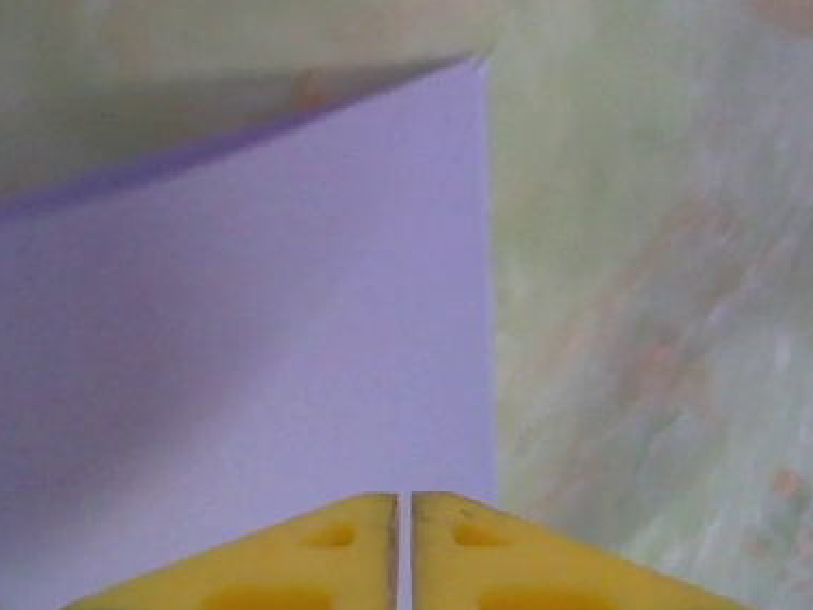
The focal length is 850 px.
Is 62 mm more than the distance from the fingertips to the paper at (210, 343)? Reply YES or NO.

YES

